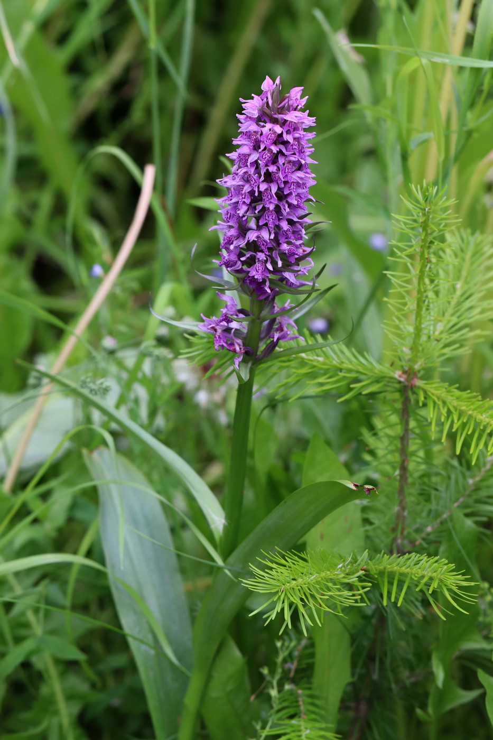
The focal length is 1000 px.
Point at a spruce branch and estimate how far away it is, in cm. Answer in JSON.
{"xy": [354, 574], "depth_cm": 39.0}
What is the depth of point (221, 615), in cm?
42.3
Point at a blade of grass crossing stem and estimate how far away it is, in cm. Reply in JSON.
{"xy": [160, 450], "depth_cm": 42.0}
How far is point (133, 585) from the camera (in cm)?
47.0
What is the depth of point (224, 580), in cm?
42.3
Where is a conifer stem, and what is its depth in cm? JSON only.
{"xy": [403, 472], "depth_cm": 44.0}
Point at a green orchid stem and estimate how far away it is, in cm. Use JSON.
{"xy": [241, 442], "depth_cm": 40.9}
